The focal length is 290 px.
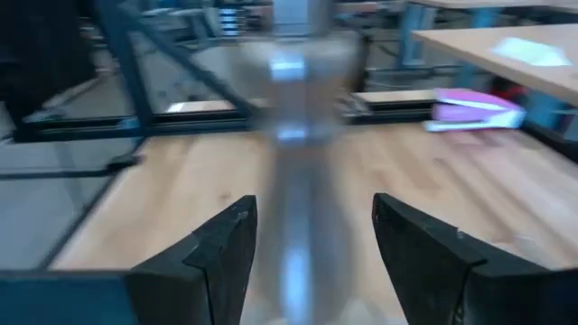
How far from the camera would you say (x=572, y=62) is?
66.7 cm

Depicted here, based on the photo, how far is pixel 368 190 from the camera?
1.397 ft

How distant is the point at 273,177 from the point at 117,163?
280 mm

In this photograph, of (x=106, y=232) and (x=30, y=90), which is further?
(x=30, y=90)

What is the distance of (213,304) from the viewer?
60mm

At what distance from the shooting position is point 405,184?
1.427 feet

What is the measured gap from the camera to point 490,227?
13.90 inches

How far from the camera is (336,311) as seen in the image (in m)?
0.275

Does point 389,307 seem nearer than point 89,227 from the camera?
Yes

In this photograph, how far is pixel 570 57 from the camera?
70.2 centimetres

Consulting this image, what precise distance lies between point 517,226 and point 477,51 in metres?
0.656

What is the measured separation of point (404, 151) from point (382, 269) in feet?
0.853

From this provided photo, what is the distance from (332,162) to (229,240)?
1.411 ft

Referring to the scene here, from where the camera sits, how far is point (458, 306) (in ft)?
0.207

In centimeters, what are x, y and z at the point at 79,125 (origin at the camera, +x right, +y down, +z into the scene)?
(-43.2, -7.7, 60.1)

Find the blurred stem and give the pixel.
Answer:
[293, 181]

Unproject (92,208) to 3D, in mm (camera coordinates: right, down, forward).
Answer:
(-286, 66, 426)

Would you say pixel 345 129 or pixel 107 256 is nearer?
pixel 107 256
